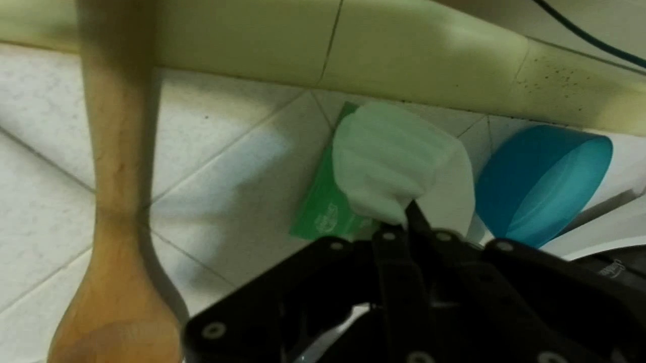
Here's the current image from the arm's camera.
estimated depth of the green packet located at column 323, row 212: 21 cm
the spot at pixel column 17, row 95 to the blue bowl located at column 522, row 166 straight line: 30 cm
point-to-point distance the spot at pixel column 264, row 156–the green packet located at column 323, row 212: 5 cm
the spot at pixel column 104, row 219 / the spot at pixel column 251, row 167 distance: 7 cm
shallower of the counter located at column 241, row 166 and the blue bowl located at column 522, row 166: The counter
